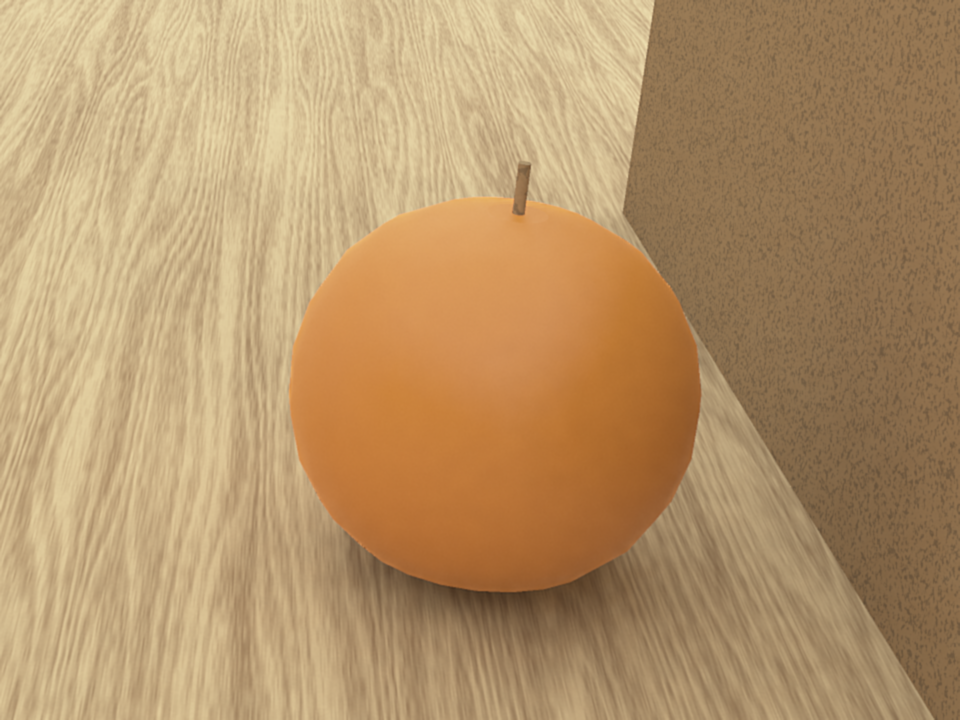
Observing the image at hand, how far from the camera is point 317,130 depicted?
0.702 meters

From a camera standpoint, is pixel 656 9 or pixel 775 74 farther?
pixel 656 9

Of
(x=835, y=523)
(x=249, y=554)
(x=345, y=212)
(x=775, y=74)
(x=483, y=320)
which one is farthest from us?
(x=345, y=212)

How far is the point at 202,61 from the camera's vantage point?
0.775 metres

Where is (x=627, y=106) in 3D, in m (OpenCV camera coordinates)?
(0.059, -0.101, 0.788)

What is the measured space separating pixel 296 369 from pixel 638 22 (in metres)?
0.595

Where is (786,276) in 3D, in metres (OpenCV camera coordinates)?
(0.074, -0.020, 0.477)

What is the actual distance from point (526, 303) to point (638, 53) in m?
0.539

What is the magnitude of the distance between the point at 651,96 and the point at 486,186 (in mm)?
70

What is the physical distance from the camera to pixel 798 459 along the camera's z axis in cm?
46.0

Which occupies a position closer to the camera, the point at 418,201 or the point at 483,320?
the point at 483,320

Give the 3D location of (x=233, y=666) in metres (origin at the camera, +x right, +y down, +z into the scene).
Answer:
(-0.045, 0.056, 0.361)

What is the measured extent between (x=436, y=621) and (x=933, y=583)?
9.6cm

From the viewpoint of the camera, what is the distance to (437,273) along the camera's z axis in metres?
0.365

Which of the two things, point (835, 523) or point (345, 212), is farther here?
point (345, 212)

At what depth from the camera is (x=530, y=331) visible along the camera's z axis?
0.358m

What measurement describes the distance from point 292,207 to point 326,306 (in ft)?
0.796

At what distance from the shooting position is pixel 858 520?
419 millimetres

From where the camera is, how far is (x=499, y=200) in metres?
0.393

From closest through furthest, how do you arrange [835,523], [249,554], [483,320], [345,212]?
[483,320]
[249,554]
[835,523]
[345,212]

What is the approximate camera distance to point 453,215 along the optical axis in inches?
15.01

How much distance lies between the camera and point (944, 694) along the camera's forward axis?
0.369 m

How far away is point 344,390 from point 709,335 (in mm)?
195
